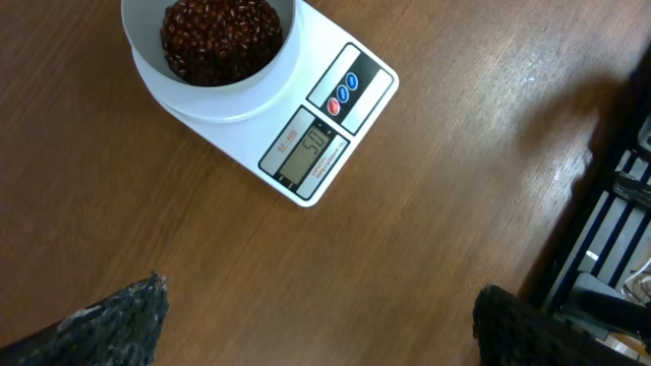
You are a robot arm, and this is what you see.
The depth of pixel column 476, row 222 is 32.4 cm.
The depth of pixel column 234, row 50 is 26.6 cm.
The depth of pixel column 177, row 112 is 28.3 cm.
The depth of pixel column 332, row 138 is 30.1 cm.
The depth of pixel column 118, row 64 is 31.1 cm.
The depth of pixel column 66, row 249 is 29.8 cm.
